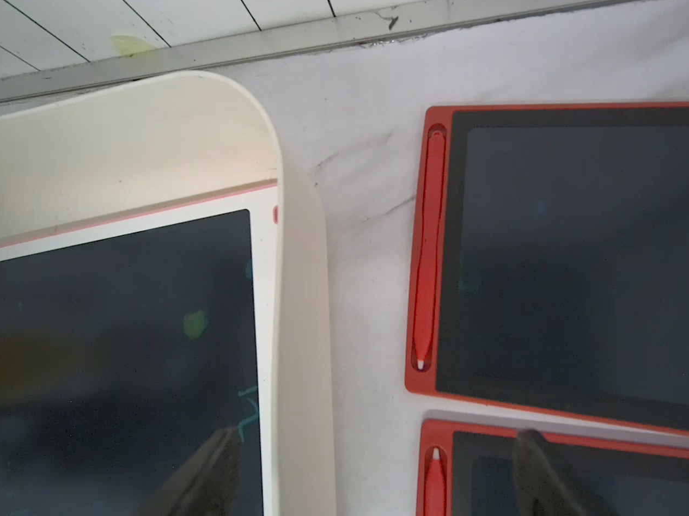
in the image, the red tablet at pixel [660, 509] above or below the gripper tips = below
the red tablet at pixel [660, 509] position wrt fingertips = right: 4.6 inches / down: 2.8 inches / forward: 1.1 inches
